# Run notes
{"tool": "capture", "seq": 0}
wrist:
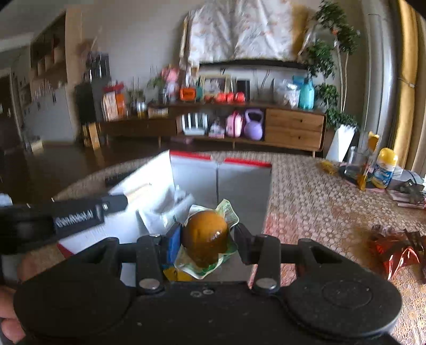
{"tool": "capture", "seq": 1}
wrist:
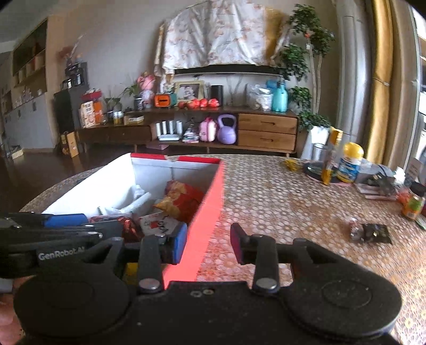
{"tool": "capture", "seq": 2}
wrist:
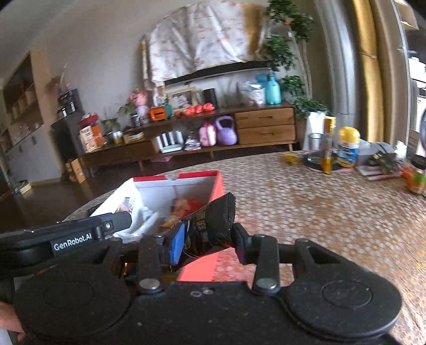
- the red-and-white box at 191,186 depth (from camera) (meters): 0.40
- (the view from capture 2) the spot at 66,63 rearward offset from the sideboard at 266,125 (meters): 0.27
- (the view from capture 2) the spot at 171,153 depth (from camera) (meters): 1.94
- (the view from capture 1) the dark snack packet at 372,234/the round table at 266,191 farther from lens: round table
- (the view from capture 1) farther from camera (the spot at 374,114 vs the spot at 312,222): spot at 374,114
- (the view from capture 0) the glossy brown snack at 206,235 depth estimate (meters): 0.12
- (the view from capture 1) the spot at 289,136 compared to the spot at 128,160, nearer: spot at 128,160
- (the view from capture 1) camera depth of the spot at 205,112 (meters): 1.65
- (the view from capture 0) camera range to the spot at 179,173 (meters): 0.41
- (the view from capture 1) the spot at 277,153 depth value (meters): 1.70
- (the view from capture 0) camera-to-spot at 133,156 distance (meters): 1.89
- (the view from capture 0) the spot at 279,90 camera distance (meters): 1.44
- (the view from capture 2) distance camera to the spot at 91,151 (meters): 2.07
